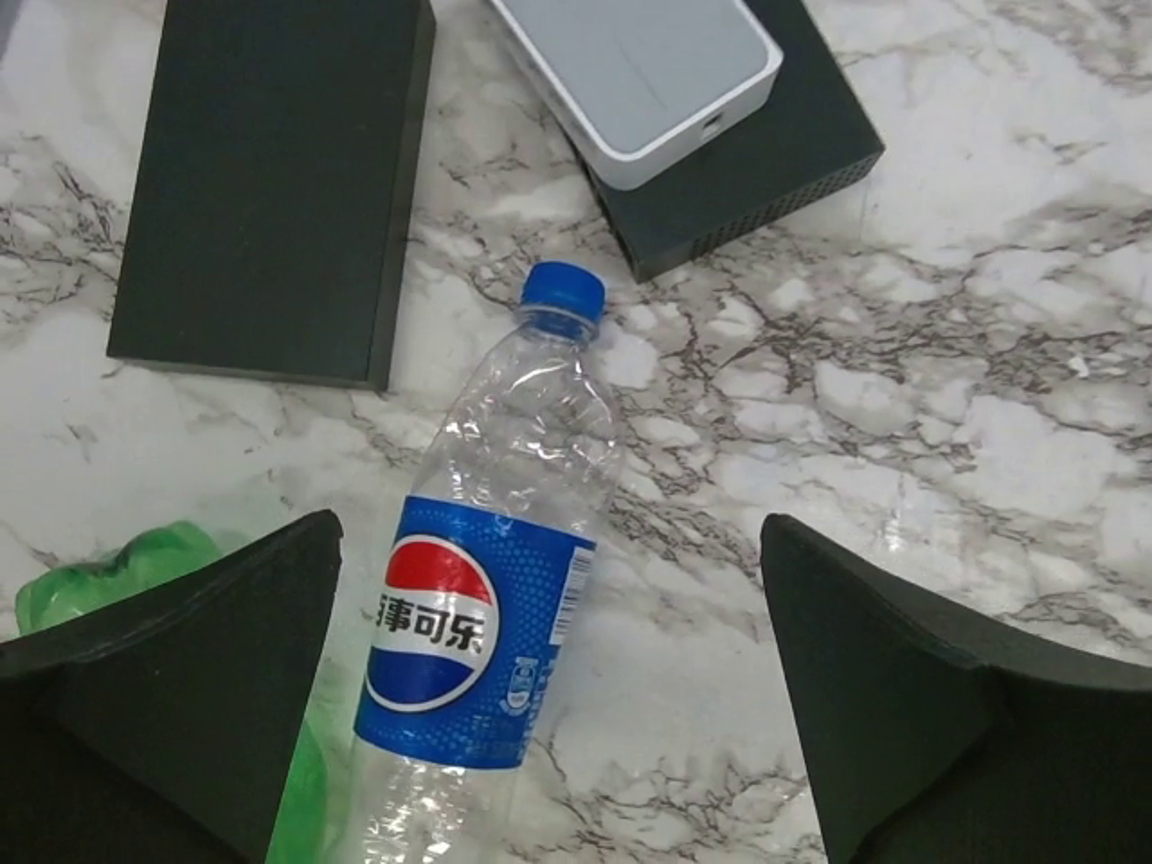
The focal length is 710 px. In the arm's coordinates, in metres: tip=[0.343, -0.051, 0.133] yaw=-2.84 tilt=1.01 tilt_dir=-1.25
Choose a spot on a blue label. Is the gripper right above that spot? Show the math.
Blue label: at (481, 585)
Going straight down, the gripper lands at: (570, 531)
Offset right in the picture: about -0.027 m
Offset up in the picture: about -0.017 m
Picture right, in the arm's axes = (cos(yaw), sin(yaw)) = (cos(-2.84), sin(-2.84)) = (-0.955, -0.297)
Picture up, in the arm's axes = (-sin(yaw), cos(yaw)) = (0.297, -0.955)
Move = offset right * picture right + offset up * picture up = -0.027 * (-0.955, -0.297) + (-0.017) * (0.297, -0.955) = (0.021, 0.024) m
New position = tip + move = (0.343, -0.051) + (0.021, 0.024) = (0.364, -0.027) m
Distance to move = sqrt(0.021^2 + 0.024^2) = 0.032 m
Lined up (within 0.02 m)? 0.032 >= 0.02, so no
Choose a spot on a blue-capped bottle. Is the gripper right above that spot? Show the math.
Blue-capped bottle: at (513, 486)
Going straight down, the gripper lands at: (570, 531)
Offset right in the picture: about -0.018 m
Offset up in the picture: about 0.015 m
Picture right, in the arm's axes = (cos(yaw), sin(yaw)) = (cos(-2.84), sin(-2.84)) = (-0.955, -0.297)
Picture up, in the arm's axes = (-sin(yaw), cos(yaw)) = (0.297, -0.955)
Move = offset right * picture right + offset up * picture up = -0.018 * (-0.955, -0.297) + 0.015 * (0.297, -0.955) = (0.022, -0.009) m
New position = tip + move = (0.343, -0.051) + (0.022, -0.009) = (0.365, -0.060) m
Distance to move = sqrt(0.022^2 + (-0.009)^2) = 0.024 m
Lined up (within 0.02 m)? 0.024 >= 0.02, so no
